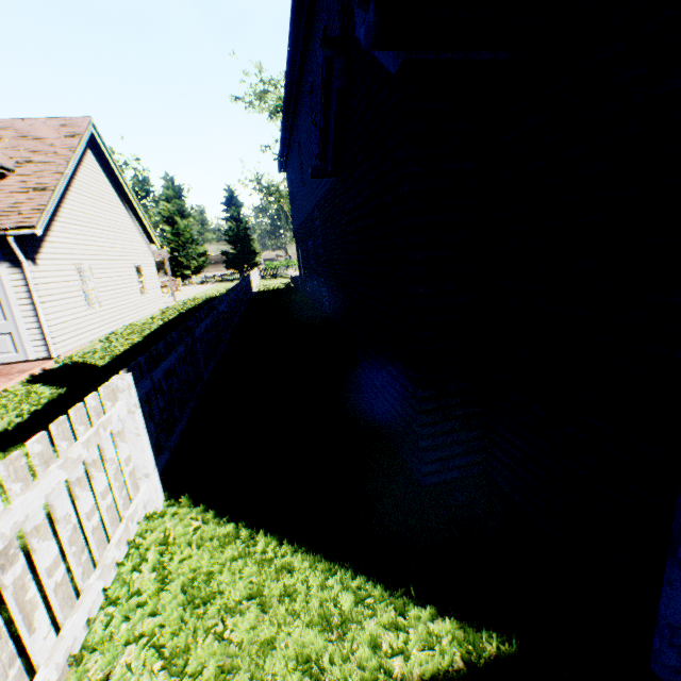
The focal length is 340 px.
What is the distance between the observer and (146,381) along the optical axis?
3.35m

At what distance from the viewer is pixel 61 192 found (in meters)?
10.2

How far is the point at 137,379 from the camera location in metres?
3.26

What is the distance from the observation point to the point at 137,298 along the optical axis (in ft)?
51.8

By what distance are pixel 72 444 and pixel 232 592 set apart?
1412mm

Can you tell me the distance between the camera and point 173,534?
283cm

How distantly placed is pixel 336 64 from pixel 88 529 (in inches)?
172

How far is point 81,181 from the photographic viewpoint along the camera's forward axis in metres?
12.3

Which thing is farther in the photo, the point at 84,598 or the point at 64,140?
the point at 64,140

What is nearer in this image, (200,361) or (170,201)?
(200,361)

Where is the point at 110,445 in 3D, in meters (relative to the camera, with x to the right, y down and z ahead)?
(-1.76, 0.80, 2.60)

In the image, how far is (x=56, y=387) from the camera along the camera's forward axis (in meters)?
6.93

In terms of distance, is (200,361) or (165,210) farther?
(165,210)

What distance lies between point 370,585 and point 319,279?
10.3 m

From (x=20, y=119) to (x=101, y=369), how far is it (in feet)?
37.6

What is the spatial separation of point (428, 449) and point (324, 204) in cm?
763

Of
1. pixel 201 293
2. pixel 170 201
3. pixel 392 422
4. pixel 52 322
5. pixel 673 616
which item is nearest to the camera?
pixel 673 616

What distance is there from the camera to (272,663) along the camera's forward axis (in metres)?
1.92

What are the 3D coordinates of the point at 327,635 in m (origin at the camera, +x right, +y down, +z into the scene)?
(-0.08, 1.76, 2.03)

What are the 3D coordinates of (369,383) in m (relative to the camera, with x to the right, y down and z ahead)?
(0.36, 0.53, 4.21)

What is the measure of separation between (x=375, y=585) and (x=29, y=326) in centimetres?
1153

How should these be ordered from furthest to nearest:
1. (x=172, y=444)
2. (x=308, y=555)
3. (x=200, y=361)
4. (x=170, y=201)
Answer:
(x=170, y=201), (x=200, y=361), (x=172, y=444), (x=308, y=555)

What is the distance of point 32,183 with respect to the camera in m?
9.88
